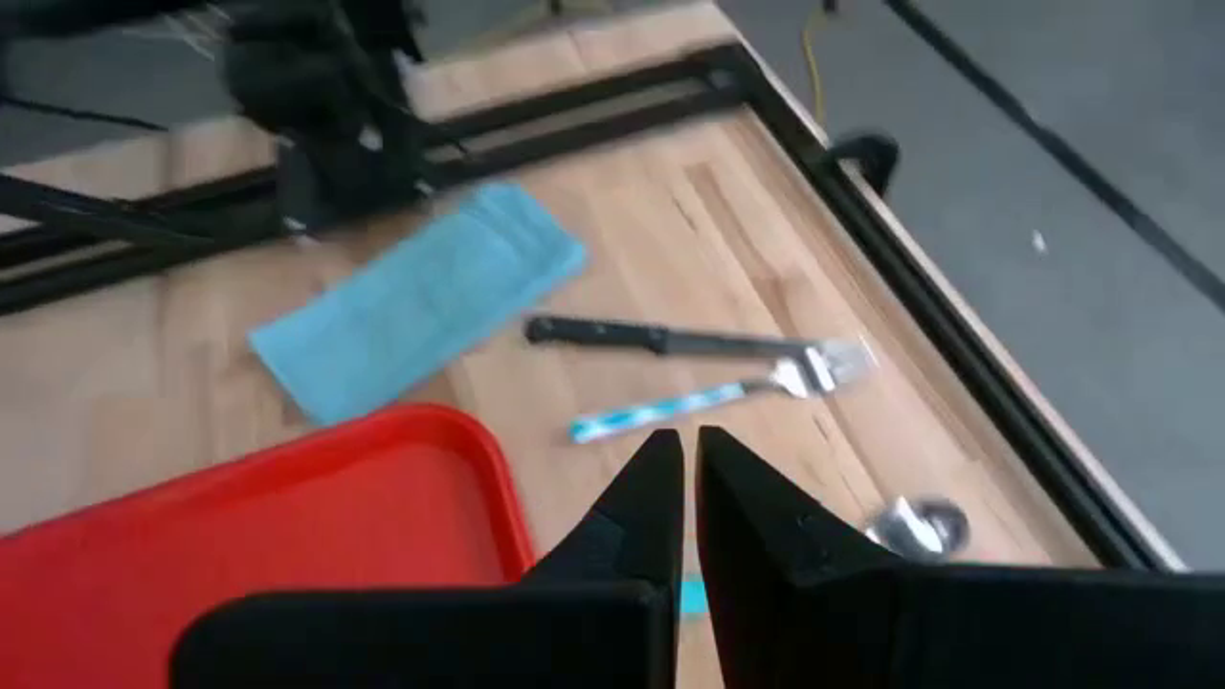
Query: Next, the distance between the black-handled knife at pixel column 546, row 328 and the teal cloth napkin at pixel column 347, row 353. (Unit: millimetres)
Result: 145 millimetres
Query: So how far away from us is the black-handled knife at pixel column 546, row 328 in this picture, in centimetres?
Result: 45.0 centimetres
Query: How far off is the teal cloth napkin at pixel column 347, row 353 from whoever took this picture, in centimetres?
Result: 44.8 centimetres
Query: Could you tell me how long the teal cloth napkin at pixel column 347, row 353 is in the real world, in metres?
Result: 0.235 metres
